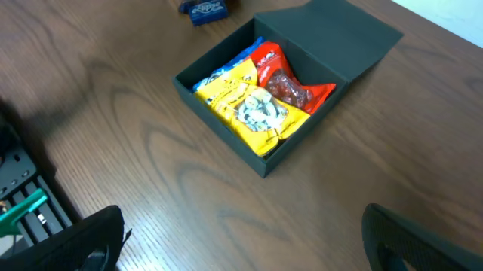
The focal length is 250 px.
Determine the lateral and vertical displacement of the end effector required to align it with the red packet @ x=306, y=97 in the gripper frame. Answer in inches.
right: 3.9 in, down: 1.2 in
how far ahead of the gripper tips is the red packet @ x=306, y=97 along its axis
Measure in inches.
about 11.3 in
